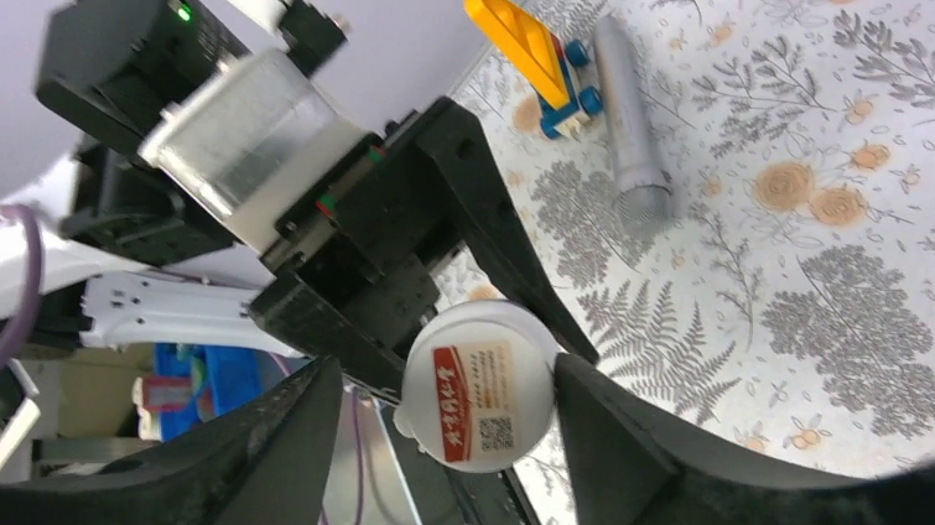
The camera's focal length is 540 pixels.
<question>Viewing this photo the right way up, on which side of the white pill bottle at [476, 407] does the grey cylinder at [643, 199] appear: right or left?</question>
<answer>right</answer>
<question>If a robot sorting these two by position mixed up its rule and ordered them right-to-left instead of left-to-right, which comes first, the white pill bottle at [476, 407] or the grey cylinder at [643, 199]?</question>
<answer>the grey cylinder</answer>
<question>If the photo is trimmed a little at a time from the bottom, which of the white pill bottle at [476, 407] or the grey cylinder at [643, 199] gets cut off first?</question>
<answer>the white pill bottle</answer>
